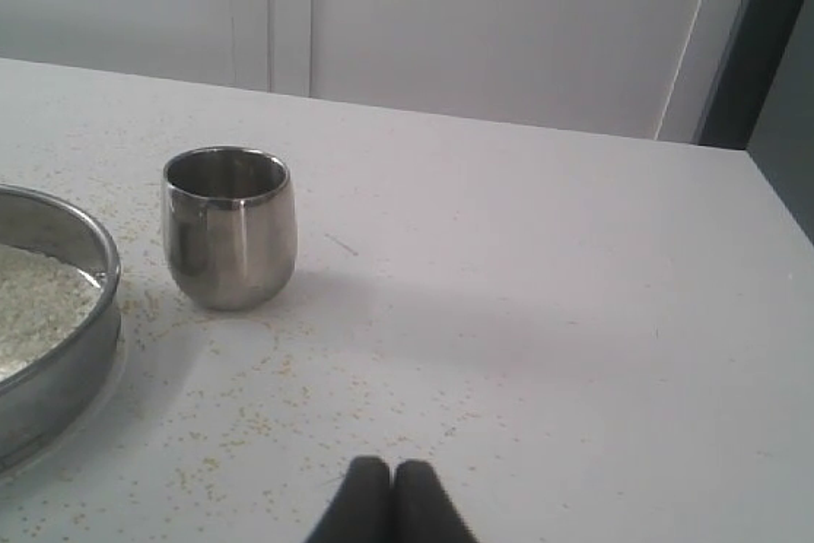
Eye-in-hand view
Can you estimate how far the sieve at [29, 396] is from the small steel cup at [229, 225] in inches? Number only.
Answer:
4.9
